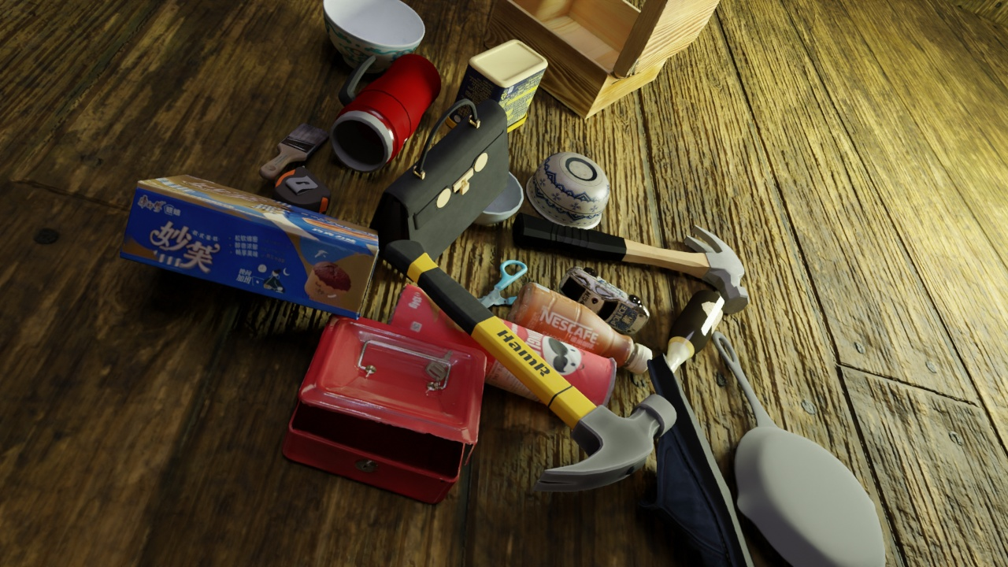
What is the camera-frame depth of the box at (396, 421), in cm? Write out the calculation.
Edges: (302, 381), (477, 436)
True size across the line of sight: about 16.6 cm
Size in pixels = sqrt((477 - 302)^2 + (436 - 381)^2) = 183 px
Focal length: about 720 px
Depth = focal length * true size / size in pixels = 720 * 16.6 / 183 = 65.3 cm
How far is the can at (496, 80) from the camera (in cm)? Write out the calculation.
Edges: (518, 40), (478, 104)
True size across the line of sight: about 10.9 cm
Size in pixels = sqrt((518 - 478)^2 + (104 - 40)^2) = 75 px
Depth = focal length * true size / size in pixels = 720 * 10.9 / 75 = 104.6 cm
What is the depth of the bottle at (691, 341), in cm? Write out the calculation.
Edges: (719, 293), (655, 390)
True size across the line of sight: about 14.0 cm
Size in pixels = sqrt((719 - 655)^2 + (390 - 293)^2) = 116 px
Depth = focal length * true size / size in pixels = 720 * 14.0 / 116 = 86.9 cm
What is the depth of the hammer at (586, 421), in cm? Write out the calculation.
Edges: (384, 246), (671, 429)
True size across the line of sight: about 31.6 cm
Size in pixels = sqrt((671 - 384)^2 + (429 - 246)^2) = 340 px
Depth = focal length * true size / size in pixels = 720 * 31.6 / 340 = 66.9 cm
